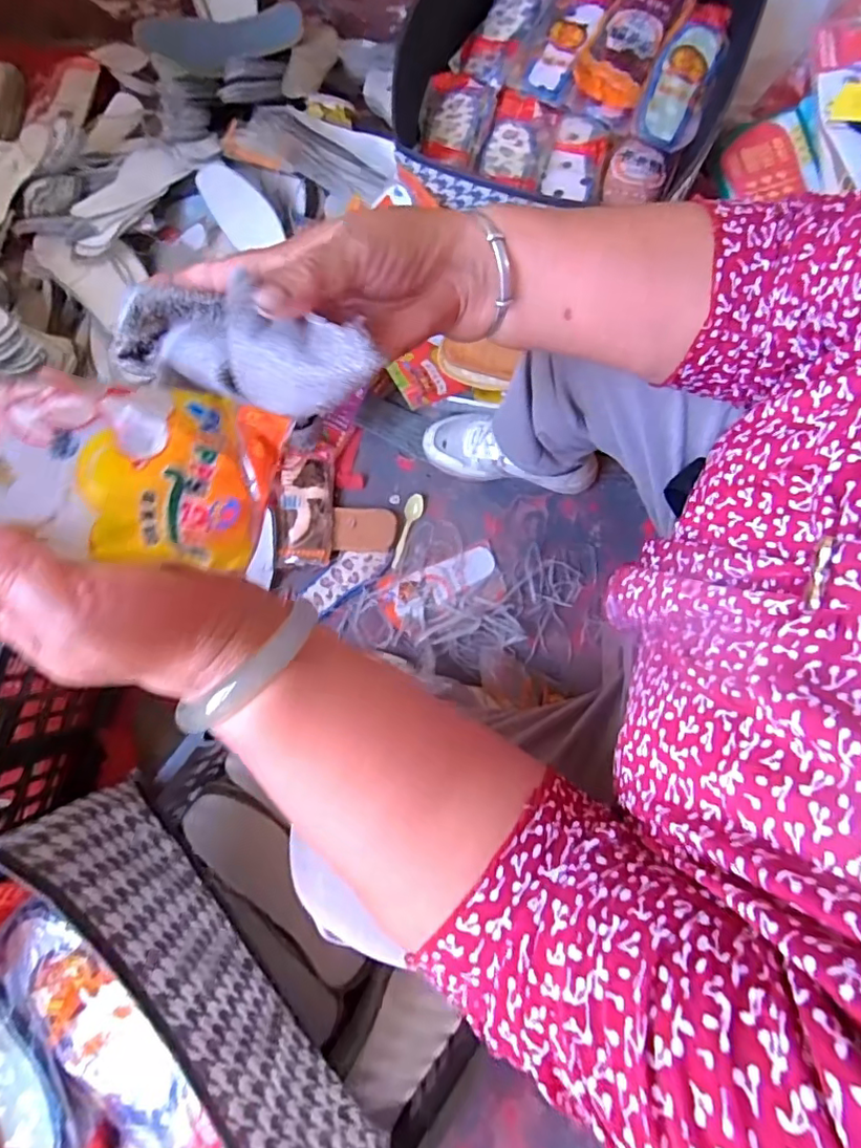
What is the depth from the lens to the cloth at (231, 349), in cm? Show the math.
Edge pixels: (121, 311), (375, 376)
True span across the view ≈ 11.8 cm
Span in the image = √((375 - 121)² + (376 - 311)²) = 262 px
Focal length ≈ 600 px
Depth = focal length · true span / span in the image = 600 · 11.8 / 262 = 27.0 cm
